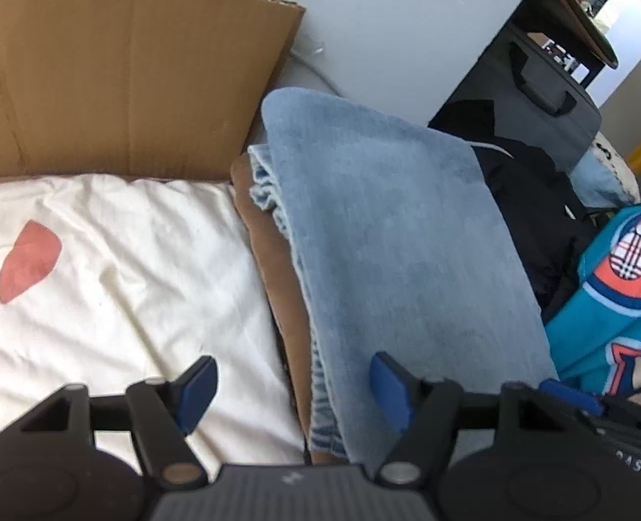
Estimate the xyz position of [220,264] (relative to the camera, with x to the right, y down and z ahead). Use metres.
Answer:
(-0.081, 0.003, 0.295)

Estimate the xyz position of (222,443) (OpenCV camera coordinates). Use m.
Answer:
(-0.068, 0.129, 0.233)

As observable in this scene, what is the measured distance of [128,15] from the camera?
0.605 feet

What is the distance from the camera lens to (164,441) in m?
0.066

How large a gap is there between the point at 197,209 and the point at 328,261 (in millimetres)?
173

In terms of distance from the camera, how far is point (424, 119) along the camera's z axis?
0.395 m

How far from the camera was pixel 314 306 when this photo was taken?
0.168 meters

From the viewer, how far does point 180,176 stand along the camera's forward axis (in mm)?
344

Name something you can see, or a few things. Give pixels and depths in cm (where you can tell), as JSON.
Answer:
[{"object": "dark garment", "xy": [532, 203], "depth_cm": 48.8}, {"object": "white panel", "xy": [396, 7], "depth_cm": 27.1}, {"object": "printed jersey", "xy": [637, 294]}, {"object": "folded towel", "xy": [401, 243], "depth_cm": 21.0}, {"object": "cardboard sheet", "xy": [268, 264], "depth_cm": 24.1}, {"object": "cream cloth", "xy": [105, 284], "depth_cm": 24.9}]

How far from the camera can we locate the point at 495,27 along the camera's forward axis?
29.6 centimetres

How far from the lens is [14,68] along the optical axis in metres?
0.190

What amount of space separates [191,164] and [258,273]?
5.18 inches

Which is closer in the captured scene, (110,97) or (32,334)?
(32,334)

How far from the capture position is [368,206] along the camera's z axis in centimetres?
21.2

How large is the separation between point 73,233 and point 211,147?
14.7 centimetres

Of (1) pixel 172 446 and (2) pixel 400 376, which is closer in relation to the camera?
(1) pixel 172 446

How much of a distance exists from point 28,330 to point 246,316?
17.3cm

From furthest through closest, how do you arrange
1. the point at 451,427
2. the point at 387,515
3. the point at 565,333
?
the point at 565,333
the point at 451,427
the point at 387,515
